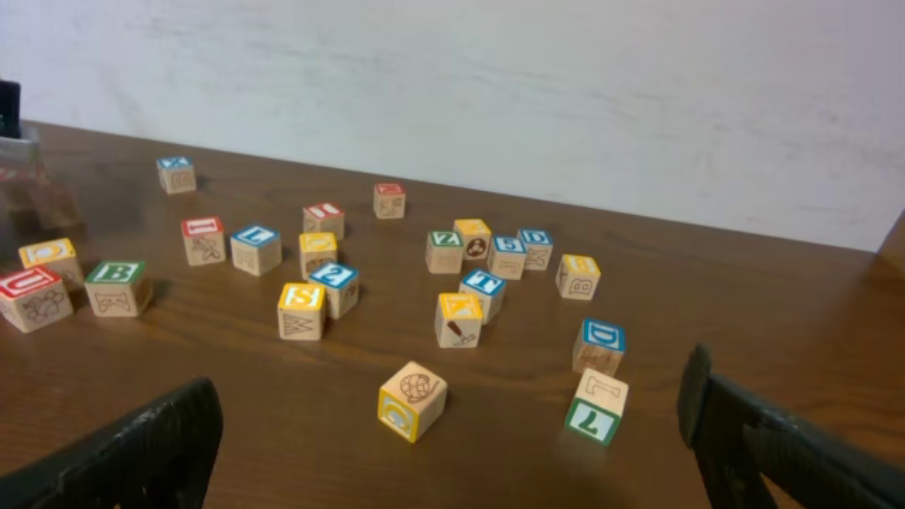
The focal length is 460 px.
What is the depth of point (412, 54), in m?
0.545
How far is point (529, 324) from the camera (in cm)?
39.0
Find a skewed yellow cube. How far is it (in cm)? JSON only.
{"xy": [413, 390], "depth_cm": 27.1}
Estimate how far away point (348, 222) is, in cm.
50.1
